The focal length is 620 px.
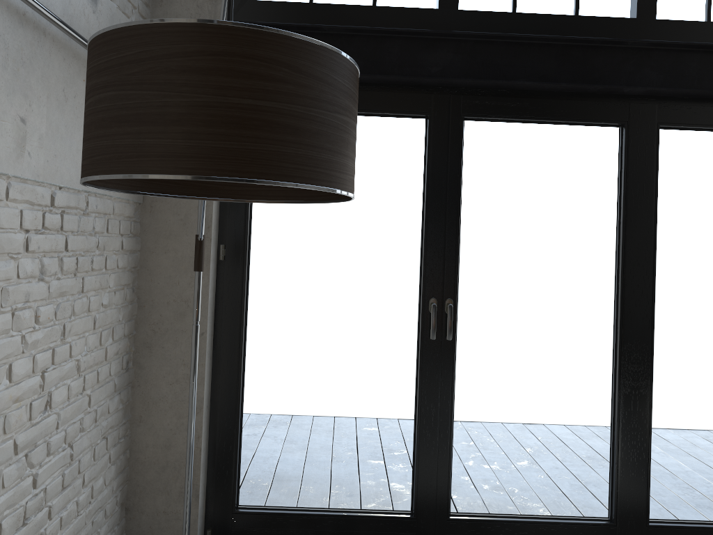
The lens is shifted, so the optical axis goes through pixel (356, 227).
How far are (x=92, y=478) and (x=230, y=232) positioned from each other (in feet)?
4.07

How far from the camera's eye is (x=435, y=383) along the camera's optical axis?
3.09 m

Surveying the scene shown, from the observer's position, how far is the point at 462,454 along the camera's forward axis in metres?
4.71

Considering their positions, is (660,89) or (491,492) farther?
(491,492)

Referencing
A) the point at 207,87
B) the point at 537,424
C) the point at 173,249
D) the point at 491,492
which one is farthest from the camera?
the point at 537,424

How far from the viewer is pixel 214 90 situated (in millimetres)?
1036

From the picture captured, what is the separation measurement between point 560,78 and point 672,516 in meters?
2.74

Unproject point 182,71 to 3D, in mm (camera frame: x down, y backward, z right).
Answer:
(-262, -1035, -293)

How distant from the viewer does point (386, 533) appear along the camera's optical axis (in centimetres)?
307

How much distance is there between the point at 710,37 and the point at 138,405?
11.1ft

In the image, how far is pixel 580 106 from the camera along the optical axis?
3.15 metres

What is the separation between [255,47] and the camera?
1055mm

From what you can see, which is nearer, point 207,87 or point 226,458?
point 207,87

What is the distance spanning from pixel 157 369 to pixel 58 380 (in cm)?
80

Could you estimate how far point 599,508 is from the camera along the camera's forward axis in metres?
3.81

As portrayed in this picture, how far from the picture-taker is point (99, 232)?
2.45 m

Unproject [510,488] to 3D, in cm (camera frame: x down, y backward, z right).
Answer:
(172, -407, 101)

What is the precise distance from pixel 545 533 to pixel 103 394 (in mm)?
2227

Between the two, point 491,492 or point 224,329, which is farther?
point 491,492

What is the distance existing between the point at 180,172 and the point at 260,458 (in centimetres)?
388

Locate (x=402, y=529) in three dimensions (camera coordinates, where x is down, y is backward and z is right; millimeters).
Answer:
(1506, -3071, 231)

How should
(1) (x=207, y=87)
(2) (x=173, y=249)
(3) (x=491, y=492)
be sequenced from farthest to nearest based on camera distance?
(3) (x=491, y=492), (2) (x=173, y=249), (1) (x=207, y=87)

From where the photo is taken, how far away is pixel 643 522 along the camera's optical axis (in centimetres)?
309
